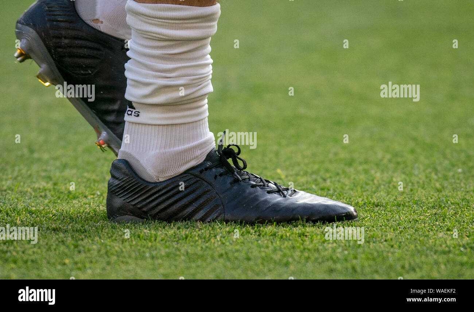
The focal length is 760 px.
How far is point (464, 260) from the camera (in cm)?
74.3
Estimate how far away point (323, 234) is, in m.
0.813
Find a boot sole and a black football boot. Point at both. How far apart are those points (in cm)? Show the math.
Boot sole: pixel (56, 79), depth ≈ 92.8 cm
Black football boot: pixel (214, 195), depth ≈ 85.8 cm
Gap across the image ≈ 24.1 cm
Depth gap = 92.8 - 85.8 = 7.0 cm
Straight-line distance = √(gap across the image² + depth gap²) = √(24.1² + 7.0²) = 25.1 cm
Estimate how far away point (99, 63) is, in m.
0.918
